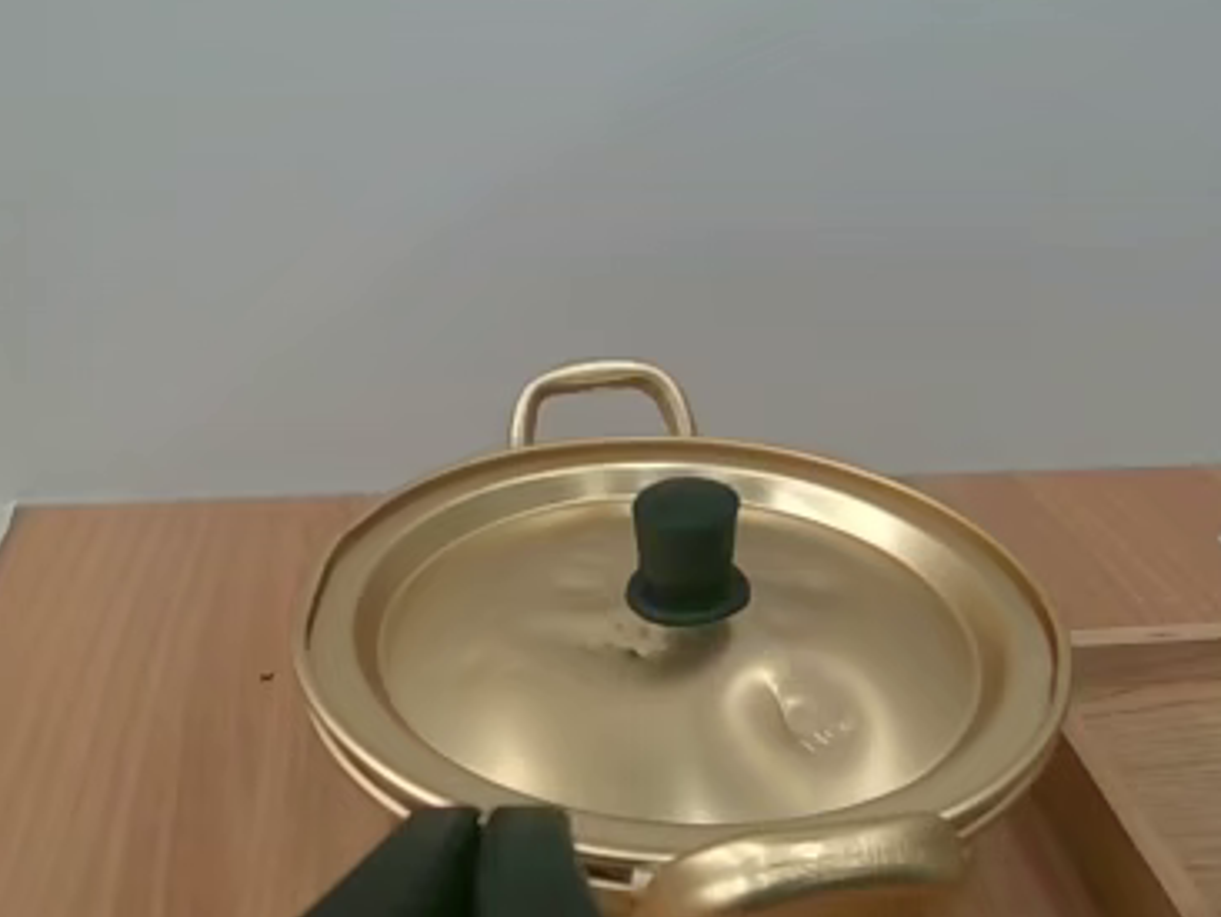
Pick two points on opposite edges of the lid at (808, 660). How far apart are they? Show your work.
Real size ~ 16.7 cm
Edge pixels: (346, 538), (1059, 726)
Size in the image = sqrt((1059 - 346)**2 + (726 - 538)**2) = 737 px
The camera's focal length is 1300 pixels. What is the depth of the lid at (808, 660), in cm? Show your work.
Depth = focal length * real size / size in the image = 1300 * 16.7 / 737 = 29.5 cm
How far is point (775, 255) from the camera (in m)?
0.460
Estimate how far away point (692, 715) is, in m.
0.257
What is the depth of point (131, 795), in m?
0.338
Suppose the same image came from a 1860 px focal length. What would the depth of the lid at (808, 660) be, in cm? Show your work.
Depth = focal length * real size / size in the image = 1860 * 16.7 / 737 = 42.1 cm
